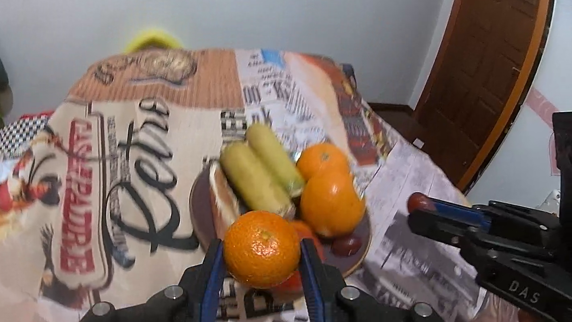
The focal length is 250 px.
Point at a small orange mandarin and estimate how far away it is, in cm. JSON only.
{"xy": [261, 248], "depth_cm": 10.3}
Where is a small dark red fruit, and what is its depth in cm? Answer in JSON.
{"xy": [345, 244], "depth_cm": 22.5}
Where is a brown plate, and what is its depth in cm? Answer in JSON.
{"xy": [198, 200], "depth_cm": 24.1}
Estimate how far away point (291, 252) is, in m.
0.11
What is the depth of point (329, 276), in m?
0.09
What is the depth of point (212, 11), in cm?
100.6
